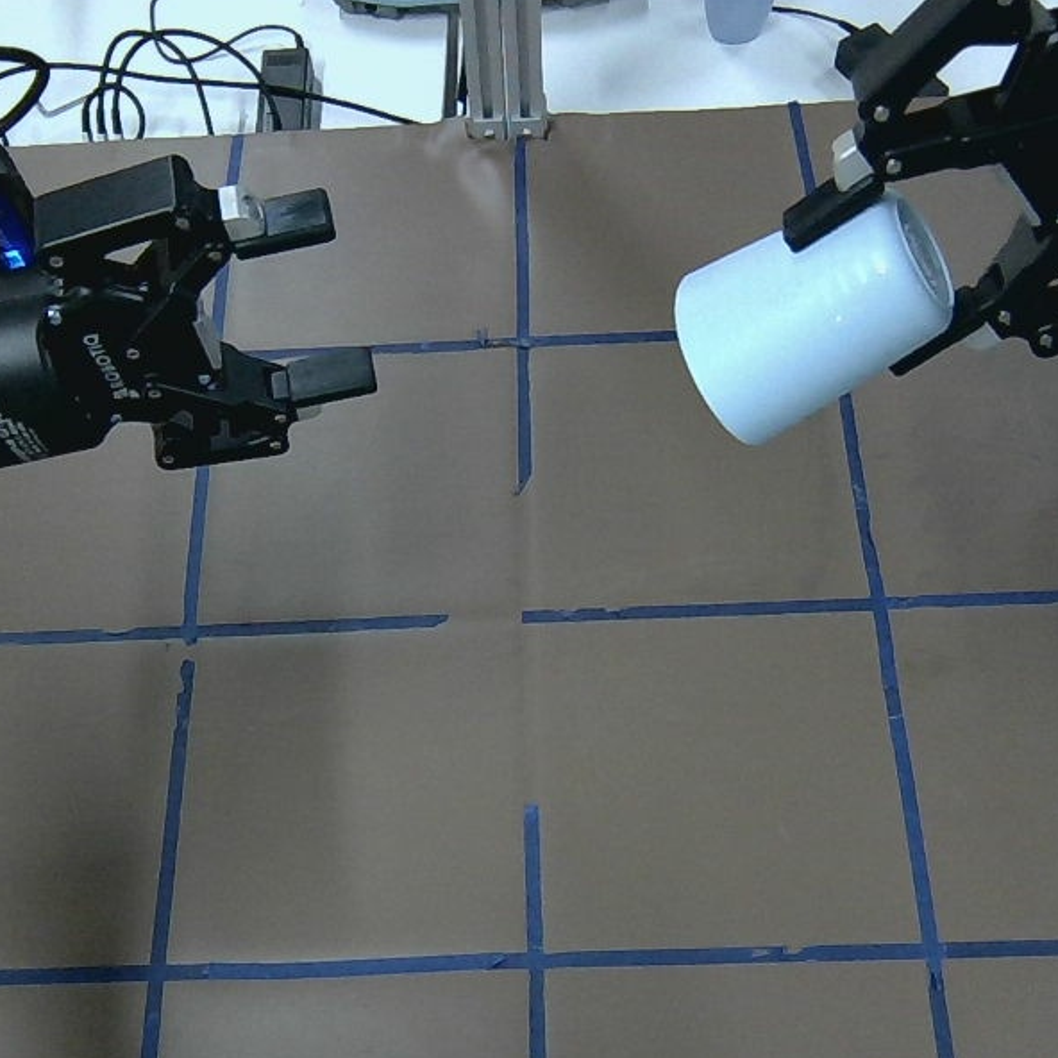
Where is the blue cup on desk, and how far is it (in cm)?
(731, 18), 117.7 cm
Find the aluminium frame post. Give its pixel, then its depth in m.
(503, 34), 0.971 m
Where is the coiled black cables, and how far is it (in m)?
(268, 63), 1.213 m
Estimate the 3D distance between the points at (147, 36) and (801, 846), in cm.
99.6
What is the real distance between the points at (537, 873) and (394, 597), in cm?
22.6
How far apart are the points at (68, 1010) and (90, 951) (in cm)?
3.8
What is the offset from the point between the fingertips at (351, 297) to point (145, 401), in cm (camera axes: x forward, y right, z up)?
0.1, -8.4, -4.2
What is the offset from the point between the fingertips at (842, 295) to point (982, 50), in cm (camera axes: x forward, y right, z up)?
-8.3, 2.1, 5.4
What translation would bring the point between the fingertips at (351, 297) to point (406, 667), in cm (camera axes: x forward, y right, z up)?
36.1, -0.5, -16.0
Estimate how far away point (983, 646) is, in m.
0.858
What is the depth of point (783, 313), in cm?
44.9
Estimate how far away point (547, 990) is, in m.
0.776
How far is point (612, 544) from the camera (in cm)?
90.5
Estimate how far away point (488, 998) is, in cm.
77.6
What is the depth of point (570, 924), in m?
0.794
